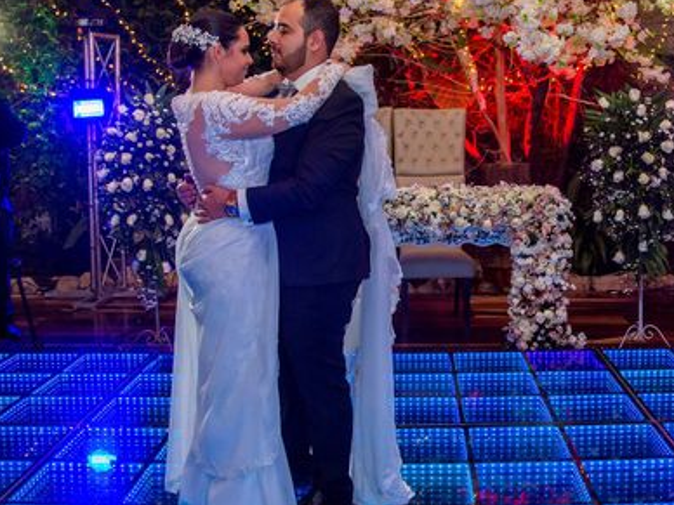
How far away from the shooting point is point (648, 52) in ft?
30.7

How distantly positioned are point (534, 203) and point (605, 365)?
41.0 inches

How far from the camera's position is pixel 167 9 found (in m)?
9.29

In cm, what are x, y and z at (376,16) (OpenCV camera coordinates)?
(31, -185, 824)

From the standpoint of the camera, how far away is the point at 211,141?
3.37 m

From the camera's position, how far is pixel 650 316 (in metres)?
7.70

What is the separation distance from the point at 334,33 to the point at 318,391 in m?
1.17

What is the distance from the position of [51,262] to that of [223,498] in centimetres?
654

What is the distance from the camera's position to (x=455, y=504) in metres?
3.86

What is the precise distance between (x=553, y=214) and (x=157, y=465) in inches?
117

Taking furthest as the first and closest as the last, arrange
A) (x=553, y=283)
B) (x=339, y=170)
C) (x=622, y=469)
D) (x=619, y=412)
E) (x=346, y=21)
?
(x=346, y=21) → (x=553, y=283) → (x=619, y=412) → (x=622, y=469) → (x=339, y=170)

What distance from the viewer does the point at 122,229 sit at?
21.4ft

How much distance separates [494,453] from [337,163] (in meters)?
1.72

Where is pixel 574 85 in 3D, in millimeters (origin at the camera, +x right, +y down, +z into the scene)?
(2118, -1489, 9343)

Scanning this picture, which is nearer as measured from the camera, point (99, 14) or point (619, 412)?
point (619, 412)

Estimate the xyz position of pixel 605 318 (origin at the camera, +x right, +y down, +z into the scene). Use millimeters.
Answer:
(1950, 480, 7662)

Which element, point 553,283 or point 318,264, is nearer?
point 318,264

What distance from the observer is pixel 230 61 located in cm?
351

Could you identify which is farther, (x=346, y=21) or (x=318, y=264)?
(x=346, y=21)

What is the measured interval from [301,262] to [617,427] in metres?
1.94

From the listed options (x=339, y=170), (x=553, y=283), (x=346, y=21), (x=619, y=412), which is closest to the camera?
(x=339, y=170)

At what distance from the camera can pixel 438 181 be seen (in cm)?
797

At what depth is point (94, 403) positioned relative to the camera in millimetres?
5227
